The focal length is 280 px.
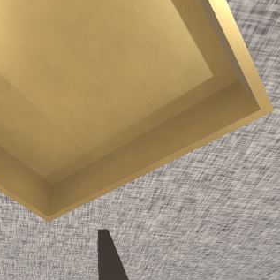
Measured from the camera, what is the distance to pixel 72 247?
1.087ft

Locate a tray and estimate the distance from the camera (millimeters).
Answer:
[36,59], 176 millimeters

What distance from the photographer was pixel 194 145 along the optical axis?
0.626ft

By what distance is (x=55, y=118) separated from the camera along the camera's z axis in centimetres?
20.6

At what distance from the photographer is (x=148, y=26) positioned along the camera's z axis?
0.174m

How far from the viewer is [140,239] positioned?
0.331 m

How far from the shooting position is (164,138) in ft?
0.682

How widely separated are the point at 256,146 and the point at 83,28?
167mm

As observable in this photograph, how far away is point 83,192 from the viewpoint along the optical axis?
219mm

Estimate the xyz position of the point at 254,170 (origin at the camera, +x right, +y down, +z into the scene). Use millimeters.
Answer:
(99, 28, 270)

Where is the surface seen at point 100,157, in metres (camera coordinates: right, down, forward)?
(-0.034, 0.015, 0.236)

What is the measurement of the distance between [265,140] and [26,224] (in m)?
0.247

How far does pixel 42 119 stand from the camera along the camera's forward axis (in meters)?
0.205
